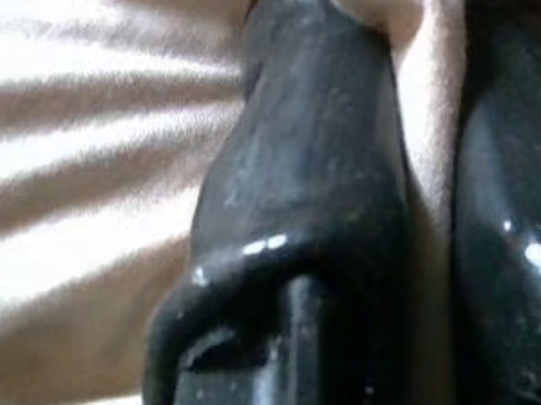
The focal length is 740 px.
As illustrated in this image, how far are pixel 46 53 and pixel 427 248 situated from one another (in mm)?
56

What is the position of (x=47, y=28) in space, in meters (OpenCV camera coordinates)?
(-0.027, -0.021, 0.090)

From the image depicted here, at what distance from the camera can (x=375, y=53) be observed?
0.06 meters

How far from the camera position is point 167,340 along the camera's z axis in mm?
67

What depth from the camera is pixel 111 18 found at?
0.09 metres

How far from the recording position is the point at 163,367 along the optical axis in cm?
6.8

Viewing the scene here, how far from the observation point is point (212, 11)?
8.4cm

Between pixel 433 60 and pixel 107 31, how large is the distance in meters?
0.05

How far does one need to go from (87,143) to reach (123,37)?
0.53 inches

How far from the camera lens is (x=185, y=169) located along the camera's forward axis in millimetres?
88

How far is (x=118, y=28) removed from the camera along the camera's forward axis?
0.287 feet

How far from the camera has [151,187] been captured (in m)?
0.09

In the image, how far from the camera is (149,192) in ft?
0.29

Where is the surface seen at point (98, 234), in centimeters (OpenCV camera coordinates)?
(-2.0, 0.3, 9.1)

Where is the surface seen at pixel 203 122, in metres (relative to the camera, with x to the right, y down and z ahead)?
(-0.008, -0.010, 0.086)
